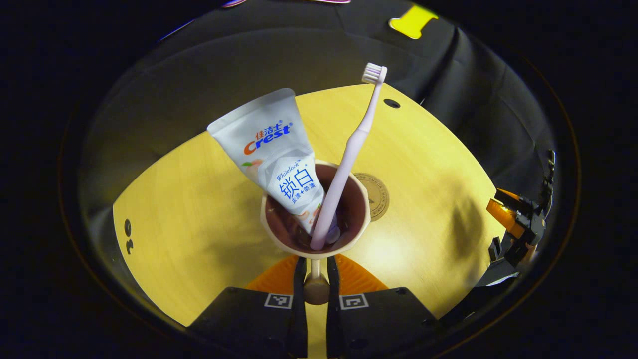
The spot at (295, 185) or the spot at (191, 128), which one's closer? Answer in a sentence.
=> Comparing how far the spot at (191, 128) and the spot at (295, 185) are from the camera, the nearer is the spot at (295, 185).
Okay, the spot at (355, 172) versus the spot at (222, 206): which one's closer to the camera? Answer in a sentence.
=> Between the spot at (355, 172) and the spot at (222, 206), the one more in the foreground is the spot at (222, 206).
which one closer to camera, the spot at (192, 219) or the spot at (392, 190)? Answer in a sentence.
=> Comparing the spot at (192, 219) with the spot at (392, 190), the nearer to the camera is the spot at (192, 219).
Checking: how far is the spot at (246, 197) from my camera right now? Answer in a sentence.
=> The z-distance from the camera to the spot at (246, 197) is 22.3 cm.
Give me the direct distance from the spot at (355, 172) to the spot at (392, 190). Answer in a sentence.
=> A string stretched from the spot at (355, 172) to the spot at (392, 190) would measure 7.6 cm.
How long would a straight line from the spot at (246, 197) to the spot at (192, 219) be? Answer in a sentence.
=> The distance from the spot at (246, 197) to the spot at (192, 219) is 10.8 cm.
